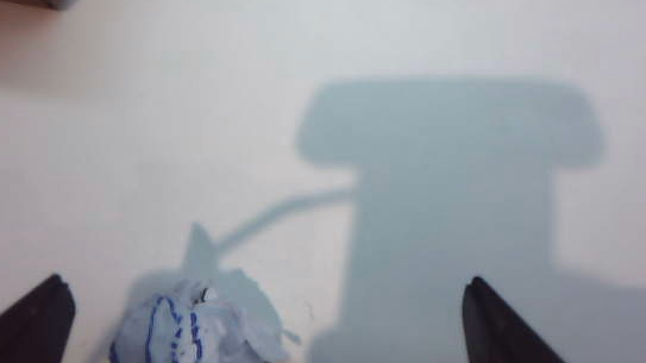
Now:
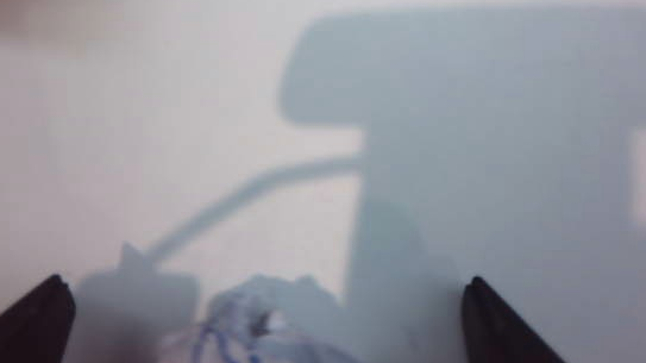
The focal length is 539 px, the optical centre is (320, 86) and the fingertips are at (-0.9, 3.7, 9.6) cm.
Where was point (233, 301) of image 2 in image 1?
[183, 284]
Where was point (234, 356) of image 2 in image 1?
[180, 313]
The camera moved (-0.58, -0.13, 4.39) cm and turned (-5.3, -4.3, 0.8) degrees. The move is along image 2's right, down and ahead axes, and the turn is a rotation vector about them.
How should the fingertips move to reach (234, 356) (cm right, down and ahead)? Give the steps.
In image 1: (180, 313)
Lens distortion: small
Without the rotation = (180, 313) rotated by (5.3, 4.3, -0.8) degrees = (229, 255)
Shift in y = 255 - 356 = -101 px
Pixels from centre = 255 - 86 = 169 px
Depth = (focal length × move down - pixels from centre × move ahead) / shift = (539 × (-0.13) - 169 × 4.39) / (-101) = (-70.07 - 741.91) / (-101) = -811.98 / (-101) = 8.0 cm
Right of the camera = (x - centre x) × depth / focal length = (234 - 320) × 8.0 / 539 = -1.3 cm
Down from the camera = (y - centre y) × depth / focal length = (356 - 86) × 8.0 / 539 = 4.0 cm
Offset = (right, down, depth) - fingertips = (-1.3, 4.0, 8.0) - (-0.9, 3.7, 9.6) = (-0.4, 0.3, -1.6) cm
Between the fingers? yes
